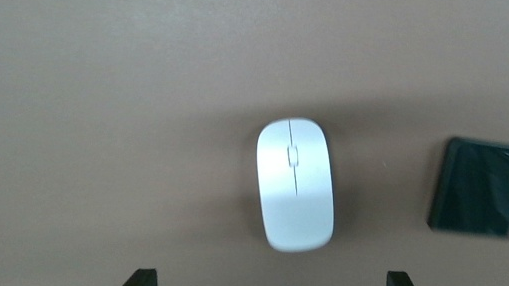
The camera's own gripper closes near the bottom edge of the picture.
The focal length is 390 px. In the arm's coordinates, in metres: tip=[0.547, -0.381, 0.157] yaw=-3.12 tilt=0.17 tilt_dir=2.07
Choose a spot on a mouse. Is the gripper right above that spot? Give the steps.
Mouse: pixel (295, 183)
Where the gripper would land: (269, 168)
Gap right in the picture ≈ 0.020 m
Gap up in the picture ≈ -0.013 m
Picture right, in the arm's axes = (cos(yaw), sin(yaw)) = (cos(-3.12), sin(-3.12)) = (-1.000, -0.022)
Picture up, in the arm's axes = (-sin(yaw), cos(yaw)) = (0.022, -1.000)
Move = gap right × picture right + gap up × picture up = 0.020 × (-1.000, -0.022) + (-0.013) × (0.022, -1.000) = (-0.020, 0.013) m
New position = tip + move = (0.547, -0.381) + (-0.020, 0.013) = (0.527, -0.368) m
Length of the move = √((-0.020)² + 0.013²) = 0.024 m
Lined up (within 0.02 m)? 0.024 ≥ 0.02, so no
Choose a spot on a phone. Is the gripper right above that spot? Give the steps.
Phone: pixel (477, 187)
Where the gripper would land: (269, 168)
Gap right in the picture ≈ 0.179 m
Gap up in the picture ≈ -0.028 m
Picture right, in the arm's axes = (cos(yaw), sin(yaw)) = (cos(-3.12), sin(-3.12)) = (-1.000, -0.022)
Picture up, in the arm's axes = (-sin(yaw), cos(yaw)) = (0.022, -1.000)
Move = gap right × picture right + gap up × picture up = 0.179 × (-1.000, -0.022) + (-0.028) × (0.022, -1.000) = (-0.180, 0.024) m
New position = tip + move = (0.547, -0.381) + (-0.180, 0.024) = (0.367, -0.357) m
Length of the move = √((-0.180)² + 0.024²) = 0.182 m
Lined up (within 0.02 m)? 0.182 ≥ 0.02, so no
